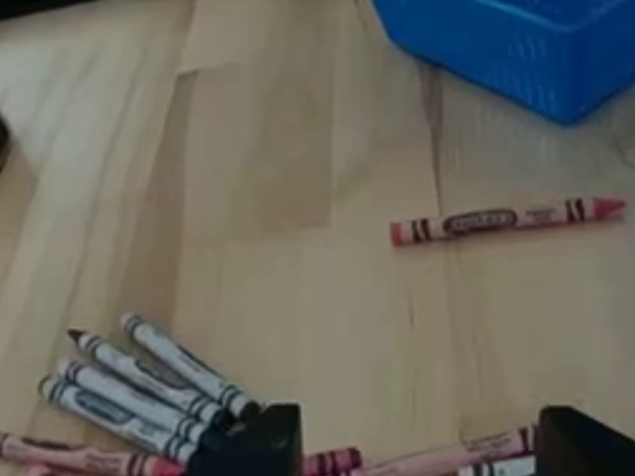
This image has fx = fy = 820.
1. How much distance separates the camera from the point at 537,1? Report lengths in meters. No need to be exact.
The camera is 0.44 m from the point at 537,1.
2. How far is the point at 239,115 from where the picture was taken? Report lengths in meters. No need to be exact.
Approximately 0.43 m.
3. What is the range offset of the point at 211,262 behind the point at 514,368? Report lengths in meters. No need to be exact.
Close to 0.08 m.
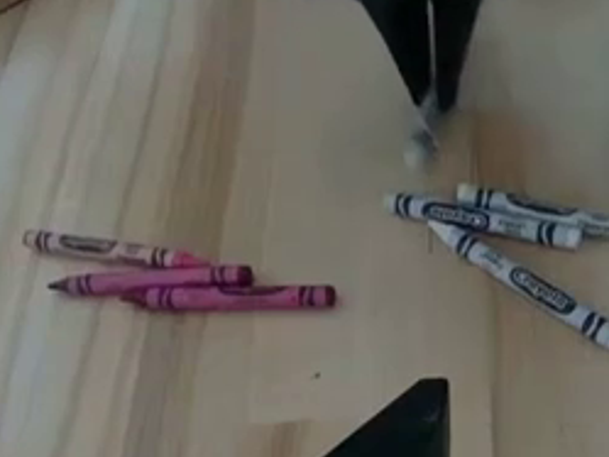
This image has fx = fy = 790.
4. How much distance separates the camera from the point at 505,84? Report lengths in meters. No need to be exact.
The camera is 0.35 m from the point at 505,84.
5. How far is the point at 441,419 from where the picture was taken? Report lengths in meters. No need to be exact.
Approximately 0.09 m.
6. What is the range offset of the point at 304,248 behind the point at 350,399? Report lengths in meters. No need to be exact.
Close to 0.05 m.
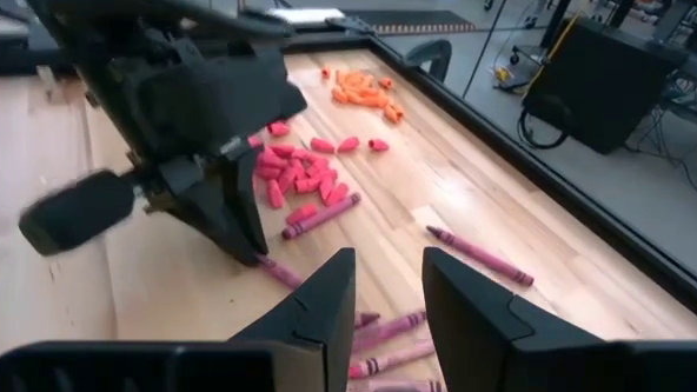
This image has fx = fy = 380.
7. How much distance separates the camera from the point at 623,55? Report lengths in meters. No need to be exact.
The camera is 1.91 m from the point at 623,55.
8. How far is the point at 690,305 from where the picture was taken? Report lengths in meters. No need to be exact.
Approximately 0.30 m.
